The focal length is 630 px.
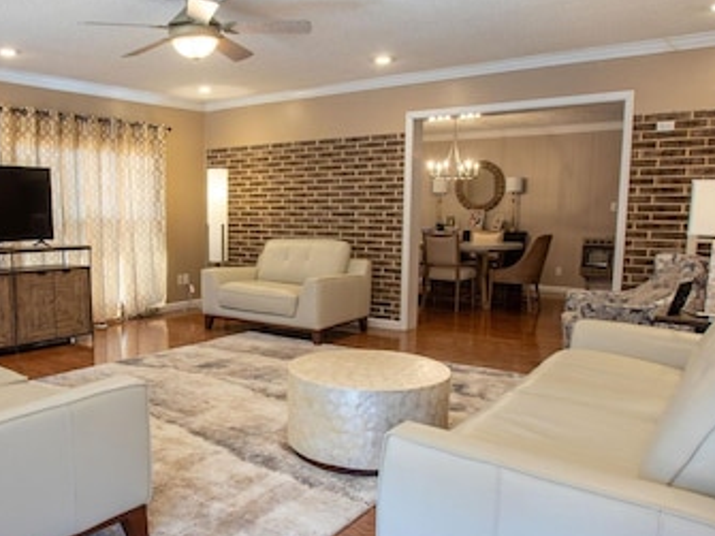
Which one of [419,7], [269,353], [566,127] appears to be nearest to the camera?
[419,7]

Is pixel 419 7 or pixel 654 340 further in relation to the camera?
pixel 419 7

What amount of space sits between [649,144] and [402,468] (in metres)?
4.27

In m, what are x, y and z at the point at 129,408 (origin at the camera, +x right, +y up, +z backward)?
(-0.75, -0.46, -1.94)

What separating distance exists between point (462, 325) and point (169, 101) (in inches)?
155

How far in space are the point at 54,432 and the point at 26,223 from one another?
396 centimetres

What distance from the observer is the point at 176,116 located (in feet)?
22.5

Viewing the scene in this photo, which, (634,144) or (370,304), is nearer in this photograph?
(634,144)

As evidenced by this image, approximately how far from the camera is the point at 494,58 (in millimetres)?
5376

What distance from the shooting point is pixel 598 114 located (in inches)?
333

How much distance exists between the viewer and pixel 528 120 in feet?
28.3

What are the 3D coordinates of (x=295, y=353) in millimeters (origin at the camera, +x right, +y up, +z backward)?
(-514, -686, -4931)

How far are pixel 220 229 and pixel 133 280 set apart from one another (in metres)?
1.08

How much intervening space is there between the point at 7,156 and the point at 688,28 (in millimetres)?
5276

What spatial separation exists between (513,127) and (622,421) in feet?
24.3

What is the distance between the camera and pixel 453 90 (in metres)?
5.80

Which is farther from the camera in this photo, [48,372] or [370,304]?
[370,304]

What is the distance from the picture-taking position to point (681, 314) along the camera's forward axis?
4.32 meters

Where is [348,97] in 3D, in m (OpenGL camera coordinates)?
(-0.13, 1.67, -6.34)

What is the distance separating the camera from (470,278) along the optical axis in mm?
7827

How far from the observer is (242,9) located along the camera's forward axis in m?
3.73

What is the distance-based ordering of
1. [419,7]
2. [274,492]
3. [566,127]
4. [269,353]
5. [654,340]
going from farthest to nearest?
1. [566,127]
2. [269,353]
3. [419,7]
4. [654,340]
5. [274,492]

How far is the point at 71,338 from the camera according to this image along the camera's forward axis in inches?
206
